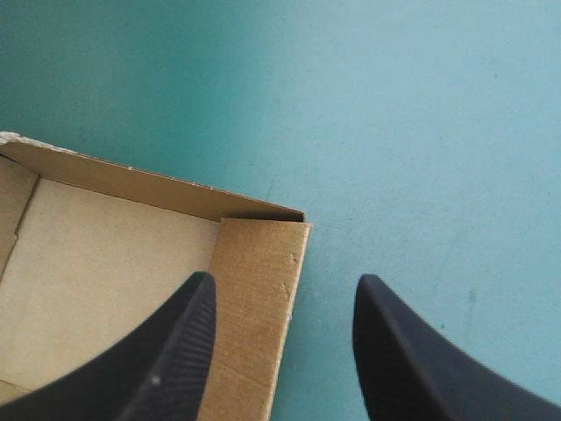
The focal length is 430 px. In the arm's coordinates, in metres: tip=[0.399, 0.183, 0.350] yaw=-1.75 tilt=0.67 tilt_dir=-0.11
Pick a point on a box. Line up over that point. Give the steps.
Box: pixel (102, 237)
Where the gripper would land: (294, 321)
Offset right in the picture ≈ -0.172 m
Offset up in the picture ≈ 0.068 m
Picture right, in the arm's axes = (cos(yaw), sin(yaw)) = (cos(-1.75), sin(-1.75)) = (-0.178, -0.984)
Picture up, in the arm's axes = (-sin(yaw), cos(yaw)) = (0.984, -0.178)
Move = offset right * picture right + offset up * picture up = -0.172 * (-0.178, -0.984) + 0.068 * (0.984, -0.178) = (0.098, 0.157) m
New position = tip + move = (0.399, 0.183) + (0.098, 0.157) = (0.497, 0.340) m
Length of the move = sqrt(0.098^2 + 0.157^2) = 0.185 m
Lined up to begin with (within 0.02 m)? 0.185 >= 0.02, so no
